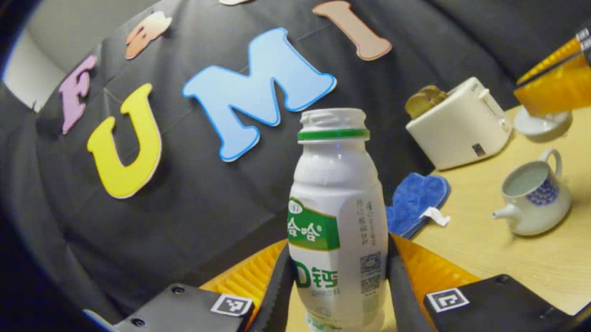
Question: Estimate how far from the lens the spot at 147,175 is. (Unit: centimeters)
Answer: 58.1 centimeters

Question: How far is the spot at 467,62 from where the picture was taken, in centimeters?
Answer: 56.0 centimeters

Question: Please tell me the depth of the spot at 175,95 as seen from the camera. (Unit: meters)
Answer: 0.605 meters

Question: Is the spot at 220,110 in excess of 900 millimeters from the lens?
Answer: no

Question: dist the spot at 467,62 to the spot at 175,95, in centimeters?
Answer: 99.7 centimeters

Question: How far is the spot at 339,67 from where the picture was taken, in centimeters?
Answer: 62.0 centimeters

